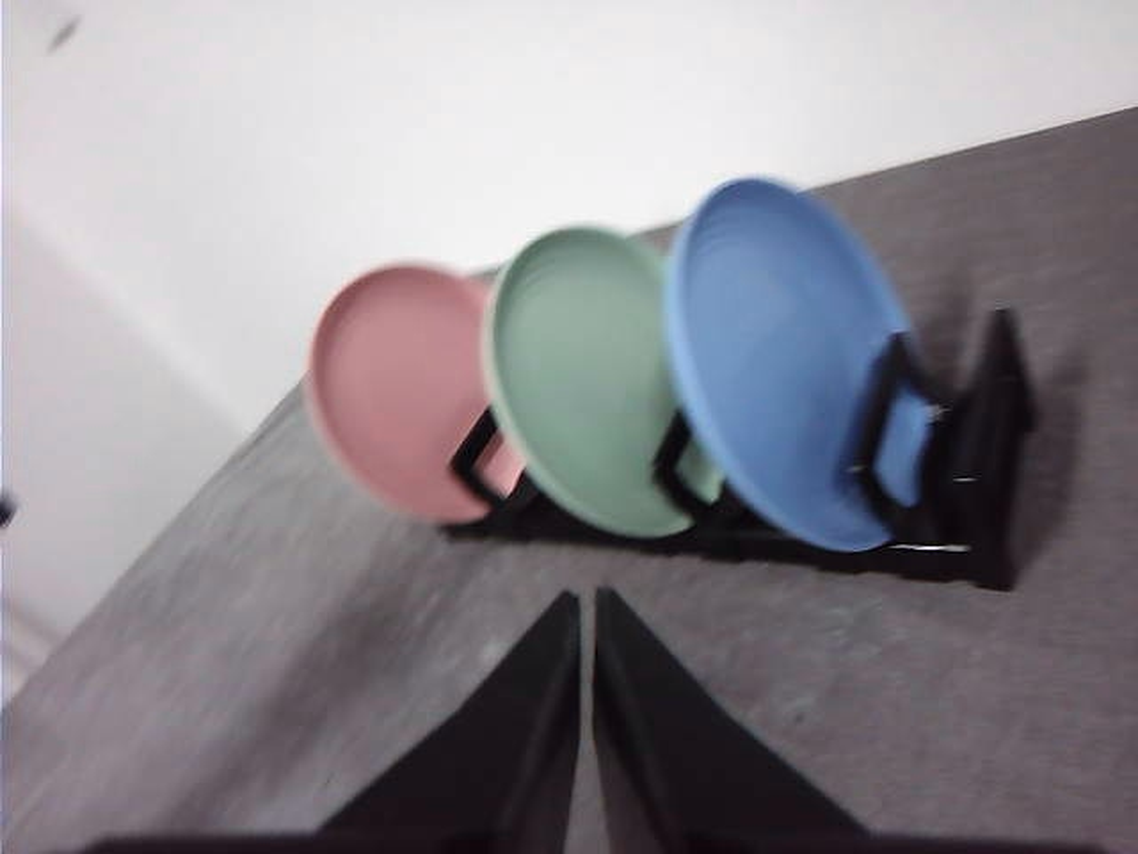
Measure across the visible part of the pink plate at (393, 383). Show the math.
Actual size ≈ 18.0 cm
Edges: (396, 267), (396, 507)
Size in the image = 507 − 267 = 240 px
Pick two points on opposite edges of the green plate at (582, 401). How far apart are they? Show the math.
Actual size ≈ 18.0 cm
Edges: (564, 231), (595, 524)
Size in the image = √((595 − 564)² + (524 − 231)²) = 295 px
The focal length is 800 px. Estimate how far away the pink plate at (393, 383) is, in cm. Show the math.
Depth = focal length × actual size / size in the image = 800 × 18.0 / 240 = 60.0 cm
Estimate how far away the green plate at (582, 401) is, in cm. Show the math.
Depth = focal length × actual size / size in the image = 800 × 18.0 / 295 = 48.8 cm
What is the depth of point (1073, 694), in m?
0.34
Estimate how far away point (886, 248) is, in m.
0.63
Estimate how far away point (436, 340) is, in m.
0.62
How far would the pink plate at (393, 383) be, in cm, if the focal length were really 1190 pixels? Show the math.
Depth = focal length × actual size / size in the image = 1190 × 18.0 / 240 = 89.2 cm
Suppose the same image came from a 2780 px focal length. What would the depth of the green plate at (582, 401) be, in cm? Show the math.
Depth = focal length × actual size / size in the image = 2780 × 18.0 / 295 = 169.6 cm
